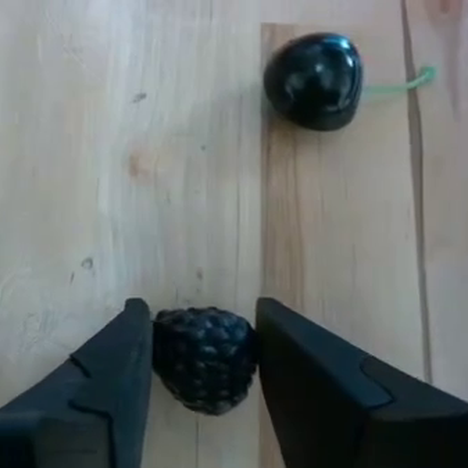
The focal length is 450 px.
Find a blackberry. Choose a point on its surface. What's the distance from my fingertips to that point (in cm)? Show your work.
Where the fingertips would meet: pixel (213, 325), depth ≈ 10.9 cm
Blackberry: pixel (204, 357), depth ≈ 9.7 cm
Ahead = object depth − fingertip depth = 9.7 − 10.9 = -1.2 cm
Right of the fingertips ≈ -0.3 cm
Down from the fingertips ≈ 0.5 cm
Distance = √(ahead² + right² + down²) = √((-1.2)² + (-0.3)² + 0.5²) = 1.3 cm
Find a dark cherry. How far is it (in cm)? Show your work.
Location: (314, 81)
Edge pixels: (328, 131), (357, 50)
Size in the image = √((357 − 328)² + (131 − 50)²) = 86 px
Actual size ≈ 2.1 cm
Distance = focal length × actual size ÷ size in the image = 450 × 2.1 ÷ 86 = 11.0 cm
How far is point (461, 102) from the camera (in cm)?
13.0
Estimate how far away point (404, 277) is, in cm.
12.0
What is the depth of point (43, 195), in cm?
11.8
